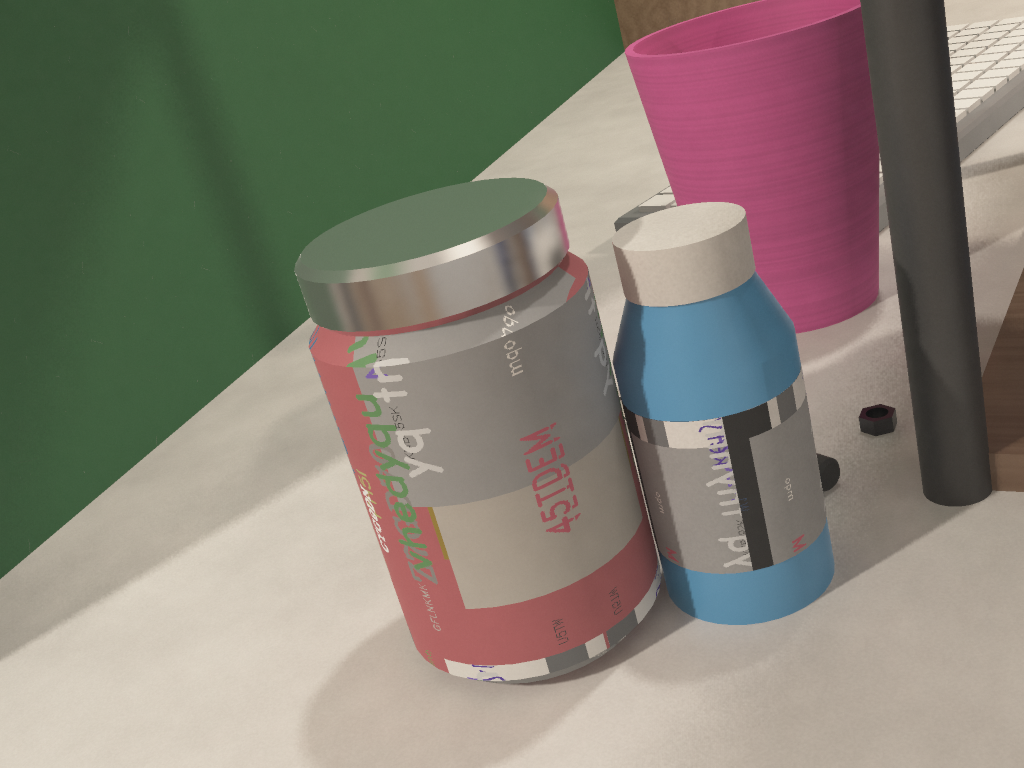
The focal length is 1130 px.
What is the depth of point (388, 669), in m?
0.289
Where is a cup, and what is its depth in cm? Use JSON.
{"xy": [776, 141], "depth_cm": 37.4}
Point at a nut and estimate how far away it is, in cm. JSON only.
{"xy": [878, 420], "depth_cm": 33.0}
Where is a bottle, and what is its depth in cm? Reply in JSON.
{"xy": [719, 419], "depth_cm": 24.6}
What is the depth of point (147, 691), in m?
0.308
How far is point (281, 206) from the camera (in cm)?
56.8
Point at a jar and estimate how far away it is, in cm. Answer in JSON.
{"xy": [484, 427], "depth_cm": 23.6}
